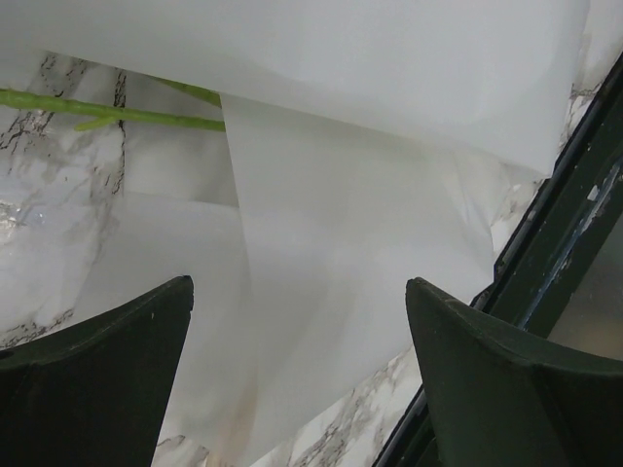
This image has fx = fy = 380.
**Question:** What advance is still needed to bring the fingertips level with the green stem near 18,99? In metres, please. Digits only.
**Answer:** 0.054

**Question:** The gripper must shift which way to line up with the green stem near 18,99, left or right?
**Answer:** left

